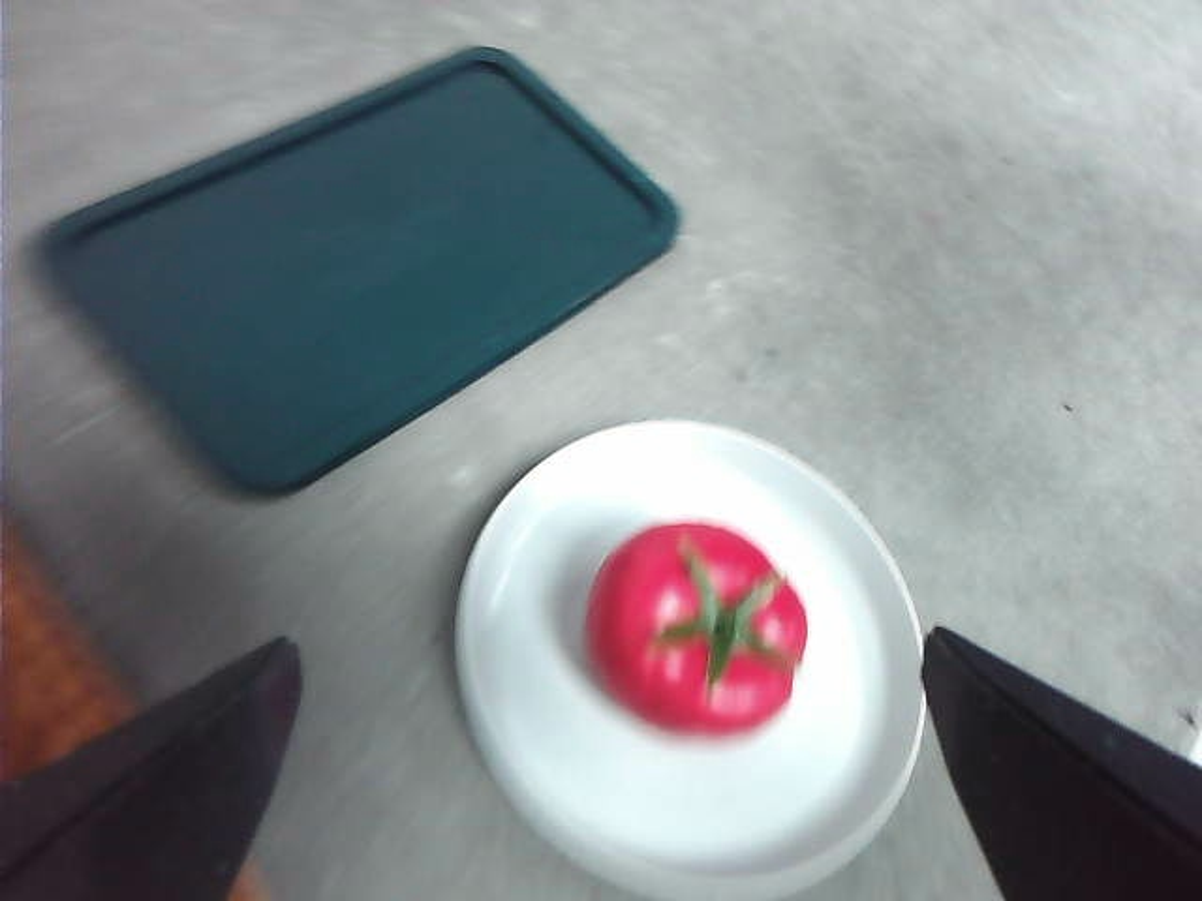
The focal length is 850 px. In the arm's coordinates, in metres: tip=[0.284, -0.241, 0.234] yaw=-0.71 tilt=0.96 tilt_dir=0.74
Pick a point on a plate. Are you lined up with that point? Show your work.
Plate: at (545, 639)
Spot straight below the gripper: (517, 874)
Error right in the picture ≈ 0.005 m
Error up in the picture ≈ 0.081 m
Picture right, in the arm's axes = (cos(yaw), sin(yaw)) = (cos(-0.71), sin(-0.71)) = (0.758, -0.652)
Picture up, in the arm's axes = (-sin(yaw), cos(yaw)) = (0.652, 0.758)
Move = error right × picture right + error up × picture up = 0.005 × (0.758, -0.652) + 0.081 × (0.652, 0.758) = (0.057, 0.058) m
Target = tip + move = (0.284, -0.241) + (0.057, 0.058) = (0.341, -0.183) m
Distance to move = √(0.057² + 0.058²) = 0.081 m
Lined up (within 0.02 m)? 0.081 ≥ 0.02, so no
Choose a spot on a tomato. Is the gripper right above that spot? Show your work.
Tomato: at (697, 626)
Spot straight below the gripper: (517, 874)
Error right in the picture ≈ 0.053 m
Error up in the picture ≈ 0.069 m
Picture right, in the arm's axes = (cos(yaw), sin(yaw)) = (cos(-0.71), sin(-0.71)) = (0.758, -0.652)
Picture up, in the arm's axes = (-sin(yaw), cos(yaw)) = (0.652, 0.758)
Move = error right × picture right + error up × picture up = 0.053 × (0.758, -0.652) + 0.069 × (0.652, 0.758) = (0.085, 0.018) m
Target = tip + move = (0.284, -0.241) + (0.085, 0.018) = (0.369, -0.223) m
Distance to move = √(0.085² + 0.018²) = 0.087 m
Lined up (within 0.02 m)? 0.087 ≥ 0.02, so no
